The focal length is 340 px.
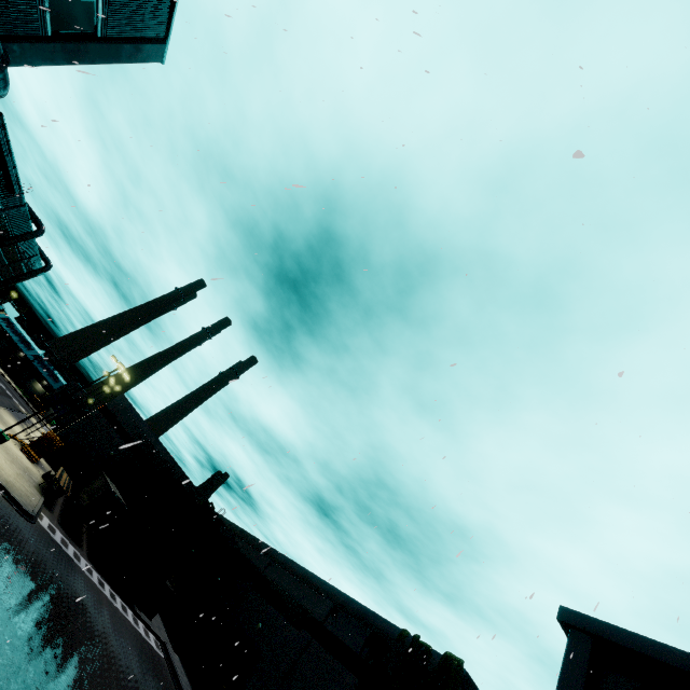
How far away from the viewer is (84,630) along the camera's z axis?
17641 mm

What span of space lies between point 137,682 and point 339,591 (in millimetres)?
13509

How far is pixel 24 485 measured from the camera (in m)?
26.0

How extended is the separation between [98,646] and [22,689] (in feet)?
29.9

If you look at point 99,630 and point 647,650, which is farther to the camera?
point 99,630

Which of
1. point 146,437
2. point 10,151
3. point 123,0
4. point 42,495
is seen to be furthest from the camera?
point 146,437

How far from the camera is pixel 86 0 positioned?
11.1 m

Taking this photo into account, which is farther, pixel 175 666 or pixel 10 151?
pixel 10 151

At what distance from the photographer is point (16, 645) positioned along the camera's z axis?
39.0 ft

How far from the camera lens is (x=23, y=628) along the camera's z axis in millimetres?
12969

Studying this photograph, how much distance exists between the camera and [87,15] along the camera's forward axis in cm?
1154

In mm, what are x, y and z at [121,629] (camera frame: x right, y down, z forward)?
(-14782, 18772, 22797)

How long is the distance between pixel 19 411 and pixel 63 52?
68720mm

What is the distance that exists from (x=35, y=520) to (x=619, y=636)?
34144 millimetres

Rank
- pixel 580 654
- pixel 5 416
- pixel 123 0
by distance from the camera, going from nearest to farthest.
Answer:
pixel 123 0 < pixel 580 654 < pixel 5 416

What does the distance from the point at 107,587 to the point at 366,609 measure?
805 inches

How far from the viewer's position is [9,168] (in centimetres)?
3512

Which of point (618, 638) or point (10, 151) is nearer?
point (618, 638)

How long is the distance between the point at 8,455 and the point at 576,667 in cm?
4072

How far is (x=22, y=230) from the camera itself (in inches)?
1890

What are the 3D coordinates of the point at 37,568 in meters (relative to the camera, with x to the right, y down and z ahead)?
(-16.05, 11.66, 17.98)

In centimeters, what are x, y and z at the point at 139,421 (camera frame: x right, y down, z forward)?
(-2911, 1077, 4891)

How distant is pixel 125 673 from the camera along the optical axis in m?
18.2
